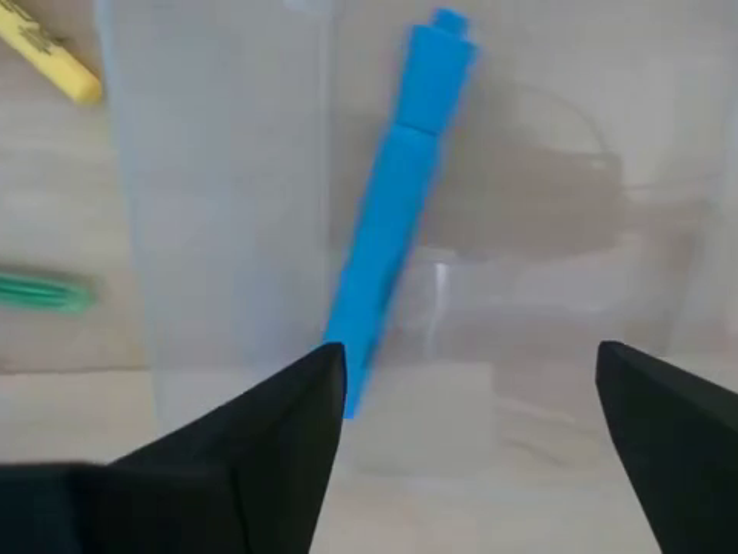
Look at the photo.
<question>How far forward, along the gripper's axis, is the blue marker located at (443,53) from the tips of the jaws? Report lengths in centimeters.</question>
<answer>3.7 cm</answer>
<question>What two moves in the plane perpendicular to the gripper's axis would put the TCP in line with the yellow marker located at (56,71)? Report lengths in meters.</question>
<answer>Left: 0.113 m, then up: 0.063 m</answer>
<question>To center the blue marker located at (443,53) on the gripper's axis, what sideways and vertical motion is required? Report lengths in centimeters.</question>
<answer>Left: 0.7 cm, then up: 6.7 cm</answer>
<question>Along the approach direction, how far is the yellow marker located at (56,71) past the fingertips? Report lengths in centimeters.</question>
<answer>4.9 cm</answer>
